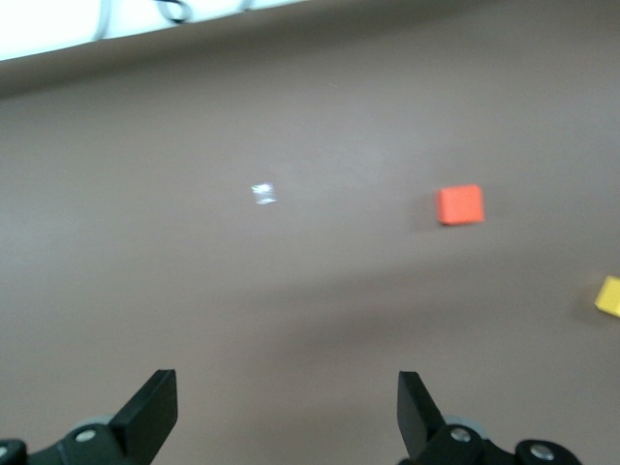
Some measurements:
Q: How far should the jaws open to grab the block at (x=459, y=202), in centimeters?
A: 6.1
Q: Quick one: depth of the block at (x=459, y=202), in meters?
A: 0.523
